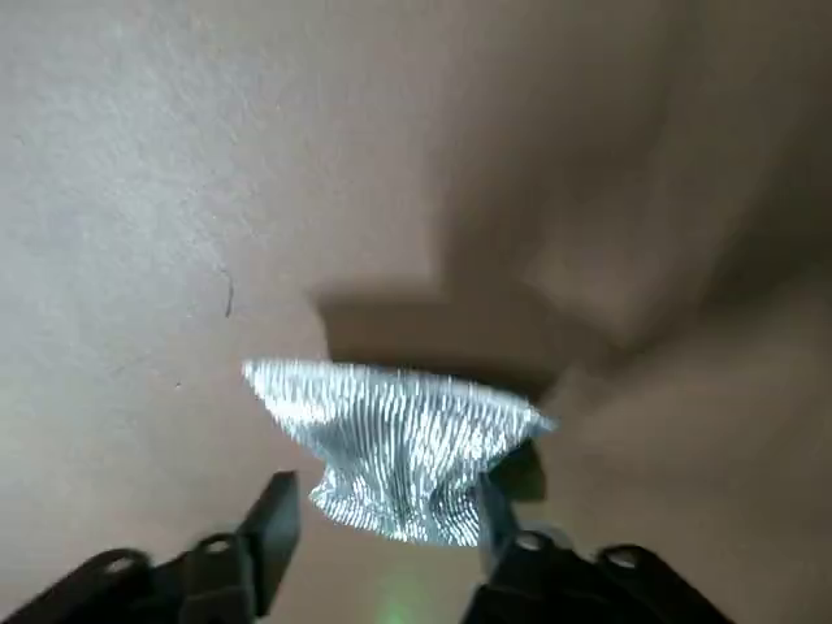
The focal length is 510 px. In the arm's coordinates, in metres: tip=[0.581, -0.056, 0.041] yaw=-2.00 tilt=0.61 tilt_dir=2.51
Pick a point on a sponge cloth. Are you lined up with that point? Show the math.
Sponge cloth: at (403, 436)
Where the gripper would land if lowered vertically: (390, 487)
Gap right in the picture ≈ 0.003 m
Gap up in the picture ≈ 0.021 m
Picture right, in the arm's axes = (cos(yaw), sin(yaw)) = (cos(-2.00), sin(-2.00)) = (-0.416, -0.909)
Picture up, in the arm's axes = (-sin(yaw), cos(yaw)) = (0.909, -0.416)
Move = gap right × picture right + gap up × picture up = 0.003 × (-0.416, -0.909) + 0.021 × (0.909, -0.416) = (0.018, -0.011) m
Goal = tip + move = (0.581, -0.056) + (0.018, -0.011) = (0.599, -0.067) m
Length of the move = √(0.018² + (-0.011)²) = 0.021 m
Lined up (within 0.02 m)? 0.021 ≥ 0.02, so no
